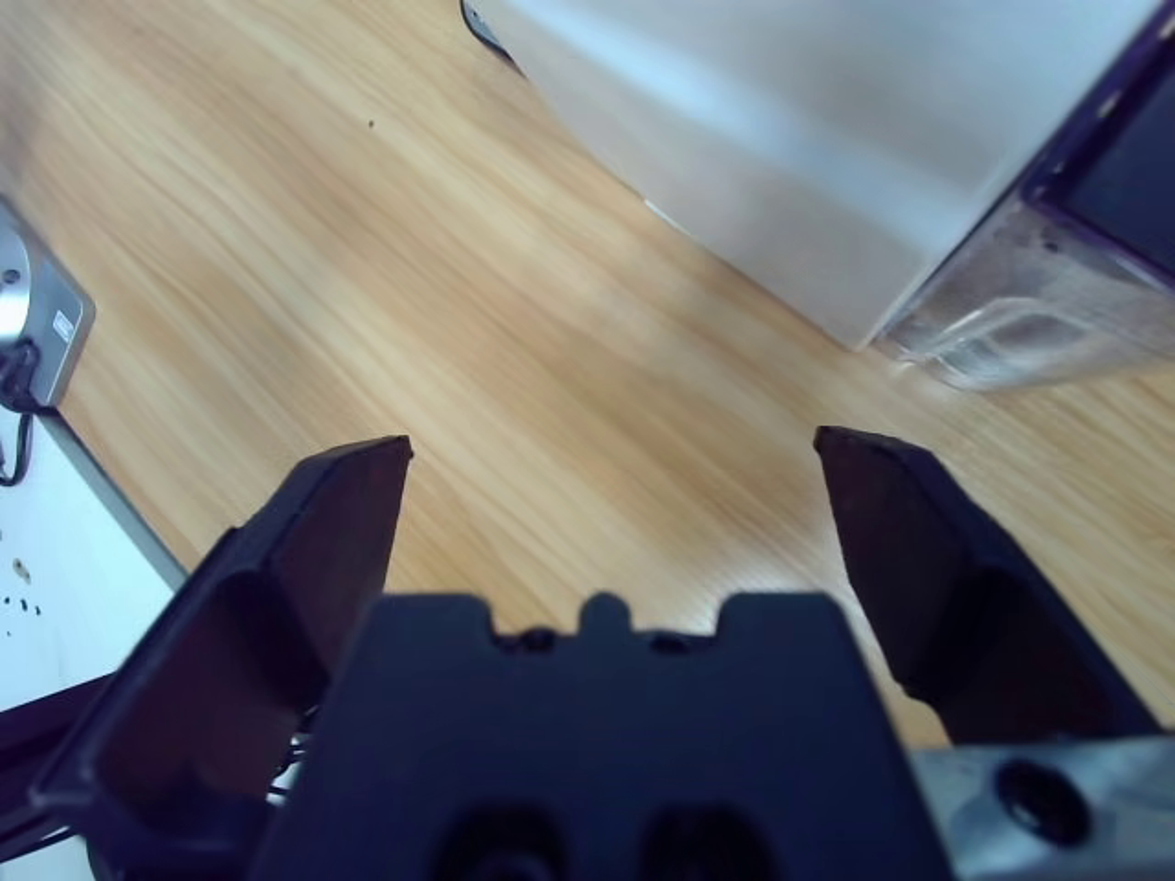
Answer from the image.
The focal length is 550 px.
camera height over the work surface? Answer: The camera is at 10.7 in.
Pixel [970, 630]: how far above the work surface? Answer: Its height is 7.2 in.
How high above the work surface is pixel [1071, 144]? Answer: It's 6.6 in up.
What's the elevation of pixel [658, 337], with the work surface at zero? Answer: It's 0.0 in up.
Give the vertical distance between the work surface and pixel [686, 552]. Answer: It's 0.0 in up.
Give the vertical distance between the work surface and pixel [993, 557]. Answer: Its height is 7.4 in.
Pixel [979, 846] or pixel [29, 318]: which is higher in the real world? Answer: Pixel [979, 846] is higher.
